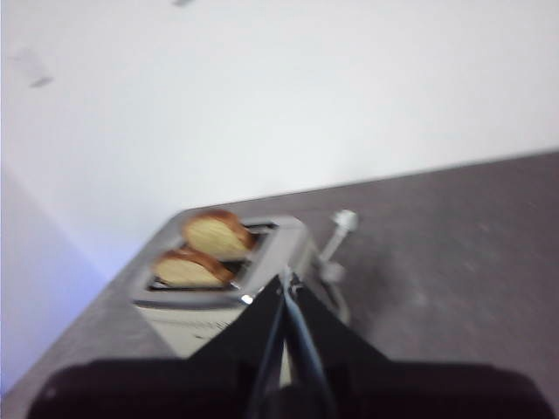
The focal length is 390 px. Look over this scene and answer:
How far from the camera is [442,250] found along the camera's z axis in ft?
2.02

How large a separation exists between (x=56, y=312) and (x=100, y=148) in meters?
0.73

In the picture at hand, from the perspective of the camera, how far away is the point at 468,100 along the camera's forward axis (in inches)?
27.34

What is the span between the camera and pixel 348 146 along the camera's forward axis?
853 millimetres

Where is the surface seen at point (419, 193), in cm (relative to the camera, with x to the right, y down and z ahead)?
(25.7, -2.9, 76.1)

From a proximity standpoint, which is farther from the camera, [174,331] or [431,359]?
[174,331]

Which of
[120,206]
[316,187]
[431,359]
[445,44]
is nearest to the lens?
[431,359]

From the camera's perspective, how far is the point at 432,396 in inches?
2.10

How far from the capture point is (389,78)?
0.73m

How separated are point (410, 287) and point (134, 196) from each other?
0.96 meters

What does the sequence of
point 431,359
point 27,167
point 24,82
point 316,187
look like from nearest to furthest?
point 431,359, point 316,187, point 24,82, point 27,167

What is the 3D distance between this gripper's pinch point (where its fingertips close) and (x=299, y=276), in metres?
0.32

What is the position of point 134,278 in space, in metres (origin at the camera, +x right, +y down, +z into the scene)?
(-0.375, 0.174, 0.973)

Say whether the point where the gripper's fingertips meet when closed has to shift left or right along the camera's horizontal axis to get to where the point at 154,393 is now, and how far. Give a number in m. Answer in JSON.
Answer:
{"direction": "left", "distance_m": 0.018}

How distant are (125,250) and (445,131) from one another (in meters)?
1.22

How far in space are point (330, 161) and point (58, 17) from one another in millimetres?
725

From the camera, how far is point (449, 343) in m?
0.48

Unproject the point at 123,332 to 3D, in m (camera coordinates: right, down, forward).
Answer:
(-0.331, 0.252, 0.803)

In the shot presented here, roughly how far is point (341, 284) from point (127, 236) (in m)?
1.02

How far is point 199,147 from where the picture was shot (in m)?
1.02

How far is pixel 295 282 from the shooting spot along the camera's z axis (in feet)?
0.41

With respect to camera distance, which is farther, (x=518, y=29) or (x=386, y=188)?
(x=386, y=188)

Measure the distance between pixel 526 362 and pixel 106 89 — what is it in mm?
1046

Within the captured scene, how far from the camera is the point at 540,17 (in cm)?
58.1

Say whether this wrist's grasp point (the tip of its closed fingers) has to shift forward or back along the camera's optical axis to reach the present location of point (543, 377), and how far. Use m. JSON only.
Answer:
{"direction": "forward", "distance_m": 0.274}

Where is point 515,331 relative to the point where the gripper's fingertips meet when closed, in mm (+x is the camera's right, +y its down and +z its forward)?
(267, 118, 327)
